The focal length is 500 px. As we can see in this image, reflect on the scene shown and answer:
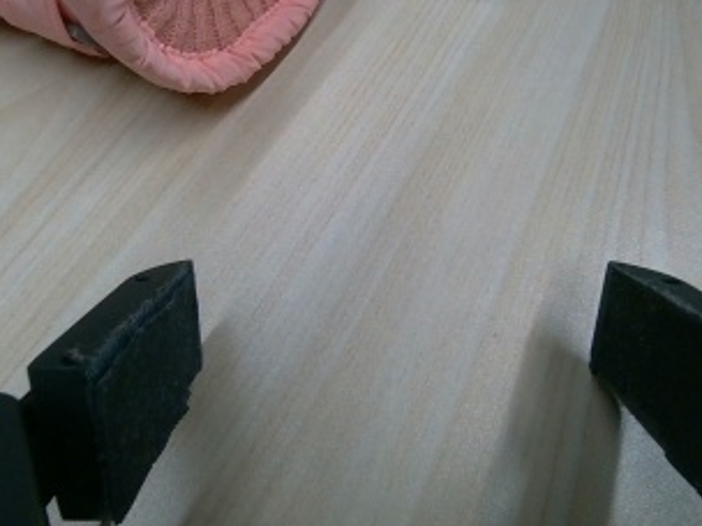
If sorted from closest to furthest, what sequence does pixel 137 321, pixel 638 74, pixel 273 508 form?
1. pixel 137 321
2. pixel 273 508
3. pixel 638 74

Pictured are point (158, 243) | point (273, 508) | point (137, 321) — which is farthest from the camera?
point (158, 243)

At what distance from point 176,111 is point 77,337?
8.9 cm

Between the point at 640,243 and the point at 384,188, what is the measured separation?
0.062 meters

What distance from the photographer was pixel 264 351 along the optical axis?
105mm

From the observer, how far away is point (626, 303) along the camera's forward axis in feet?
0.264

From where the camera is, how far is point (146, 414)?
0.071 meters

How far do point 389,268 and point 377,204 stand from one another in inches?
0.70

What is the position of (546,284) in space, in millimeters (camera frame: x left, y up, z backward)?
(-44, -5, -112)

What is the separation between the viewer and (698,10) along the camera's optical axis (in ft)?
0.511

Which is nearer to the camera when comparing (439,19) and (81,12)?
(81,12)

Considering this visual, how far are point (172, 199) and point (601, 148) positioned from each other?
0.110 metres

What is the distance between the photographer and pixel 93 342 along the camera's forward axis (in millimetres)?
63

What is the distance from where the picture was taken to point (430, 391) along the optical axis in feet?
0.332

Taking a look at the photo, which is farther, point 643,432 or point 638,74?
point 638,74

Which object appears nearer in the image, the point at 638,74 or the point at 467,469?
the point at 467,469

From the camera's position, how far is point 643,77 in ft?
0.466

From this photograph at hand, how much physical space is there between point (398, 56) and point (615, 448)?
0.376 ft

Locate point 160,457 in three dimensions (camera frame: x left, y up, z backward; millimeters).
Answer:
(36, -37, -95)

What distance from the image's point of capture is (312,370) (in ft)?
0.338

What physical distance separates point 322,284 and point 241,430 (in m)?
0.035

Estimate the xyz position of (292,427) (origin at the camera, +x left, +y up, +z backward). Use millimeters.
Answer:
(11, -32, -98)

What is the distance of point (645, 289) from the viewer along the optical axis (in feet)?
0.251
